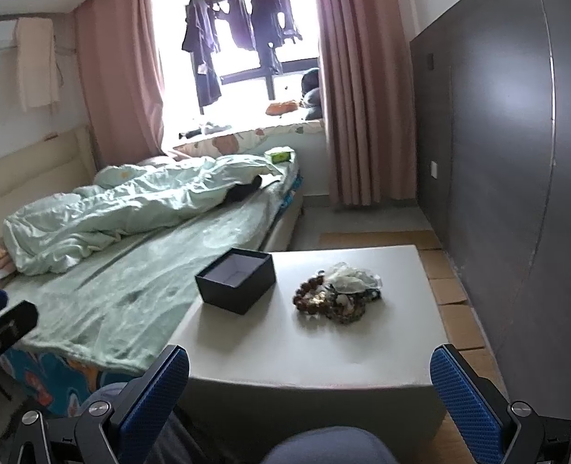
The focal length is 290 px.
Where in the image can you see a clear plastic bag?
(352, 278)

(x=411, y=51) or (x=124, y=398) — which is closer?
(x=124, y=398)

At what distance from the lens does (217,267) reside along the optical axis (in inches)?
22.07

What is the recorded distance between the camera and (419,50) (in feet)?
4.365

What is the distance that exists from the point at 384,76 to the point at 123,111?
6.589 ft

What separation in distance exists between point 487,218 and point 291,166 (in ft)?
3.623

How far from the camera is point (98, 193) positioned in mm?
1452

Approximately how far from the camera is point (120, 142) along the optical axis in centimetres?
211.4

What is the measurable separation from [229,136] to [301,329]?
1.908 meters

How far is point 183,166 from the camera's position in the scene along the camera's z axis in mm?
1532

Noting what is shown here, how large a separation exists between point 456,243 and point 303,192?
1.220 meters

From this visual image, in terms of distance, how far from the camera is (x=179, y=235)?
2.882ft

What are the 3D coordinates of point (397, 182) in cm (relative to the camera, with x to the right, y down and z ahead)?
(76.0, -35.4, 185.4)

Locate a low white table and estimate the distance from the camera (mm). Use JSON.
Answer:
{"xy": [304, 355], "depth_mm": 374}

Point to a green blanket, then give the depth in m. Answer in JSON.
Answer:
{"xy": [127, 289], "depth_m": 0.614}

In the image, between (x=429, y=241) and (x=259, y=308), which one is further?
(x=429, y=241)

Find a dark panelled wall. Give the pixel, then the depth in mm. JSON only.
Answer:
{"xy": [537, 154], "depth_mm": 487}

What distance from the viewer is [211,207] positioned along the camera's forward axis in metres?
1.036

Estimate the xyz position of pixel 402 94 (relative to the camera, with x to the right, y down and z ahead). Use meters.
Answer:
(0.733, -0.922, 1.617)

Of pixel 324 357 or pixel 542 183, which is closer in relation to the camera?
pixel 324 357

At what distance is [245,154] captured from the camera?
2.084m
